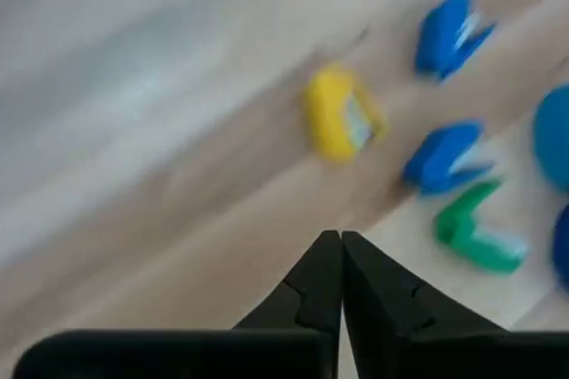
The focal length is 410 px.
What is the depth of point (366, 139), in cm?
18.2
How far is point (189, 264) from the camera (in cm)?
16.9
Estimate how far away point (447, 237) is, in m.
0.189
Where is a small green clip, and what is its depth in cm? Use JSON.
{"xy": [494, 248], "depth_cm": 18.9}
